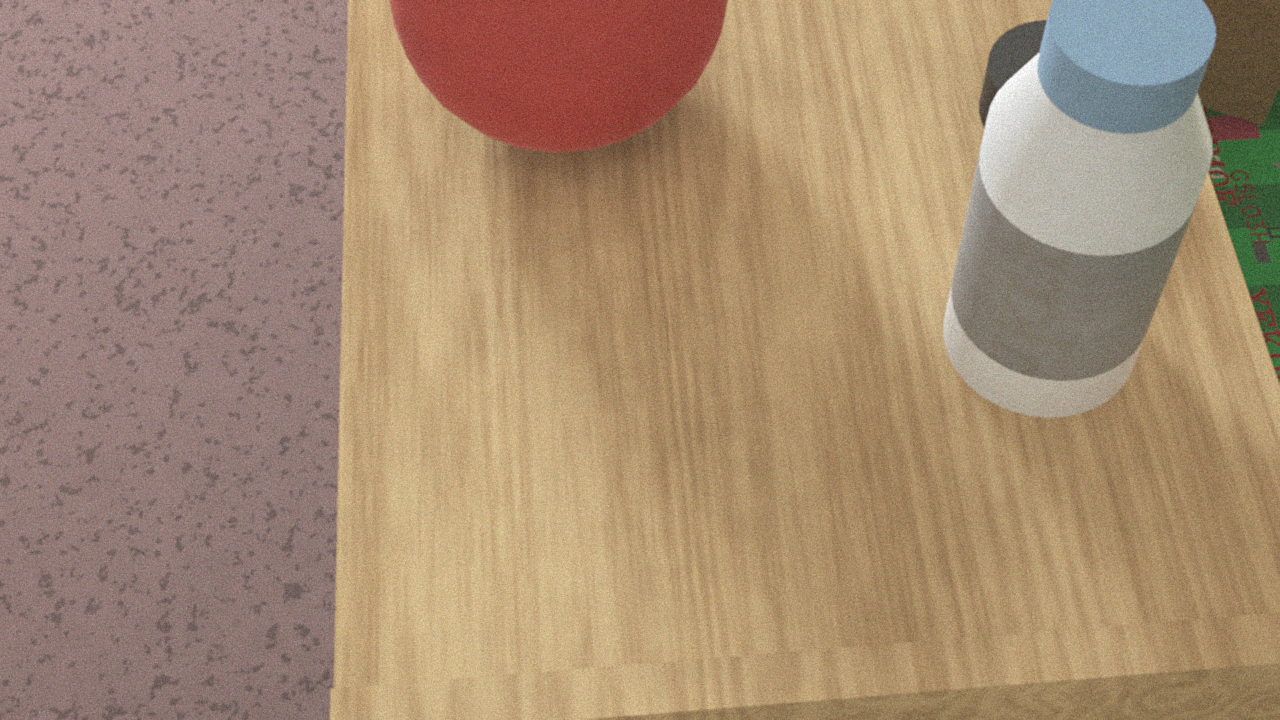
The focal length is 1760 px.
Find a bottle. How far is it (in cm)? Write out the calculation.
Location: (1081, 204)
Opposite edges: (974, 177), (1188, 223)
Span in pixels = √((1188 − 974)² + (223 − 177)²) = 219 px
Actual span ≈ 4.2 cm
Distance = focal length × actual span ÷ span in pixels = 1760 × 4.2 ÷ 219 = 33.8 cm
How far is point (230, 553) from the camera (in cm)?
145.4
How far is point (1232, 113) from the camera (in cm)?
79.4
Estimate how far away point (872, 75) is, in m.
0.450
